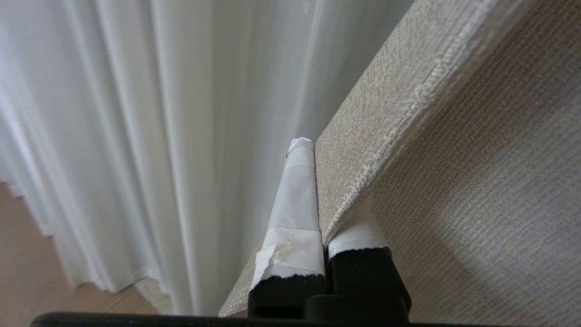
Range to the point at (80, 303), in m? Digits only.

1.132

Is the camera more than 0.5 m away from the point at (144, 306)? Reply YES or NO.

YES

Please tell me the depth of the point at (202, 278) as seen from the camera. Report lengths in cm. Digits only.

62.7

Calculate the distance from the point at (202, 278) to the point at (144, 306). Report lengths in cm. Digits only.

72.9

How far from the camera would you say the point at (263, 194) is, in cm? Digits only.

50.8

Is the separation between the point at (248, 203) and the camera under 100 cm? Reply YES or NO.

YES

